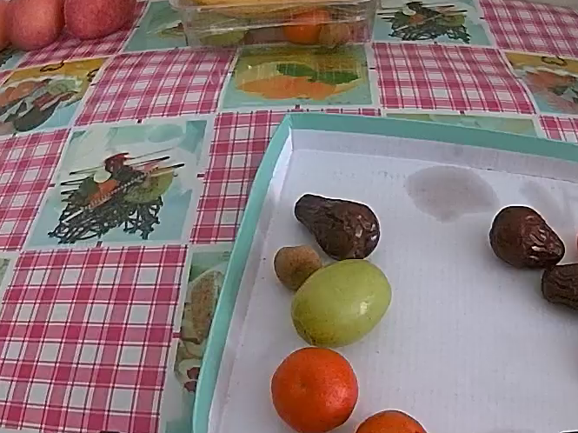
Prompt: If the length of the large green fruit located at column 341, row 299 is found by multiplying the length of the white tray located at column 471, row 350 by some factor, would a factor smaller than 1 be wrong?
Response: no

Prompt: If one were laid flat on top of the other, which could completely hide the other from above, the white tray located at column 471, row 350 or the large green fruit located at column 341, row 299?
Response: the white tray

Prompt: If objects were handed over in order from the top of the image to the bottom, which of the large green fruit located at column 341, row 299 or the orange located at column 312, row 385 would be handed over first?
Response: the large green fruit

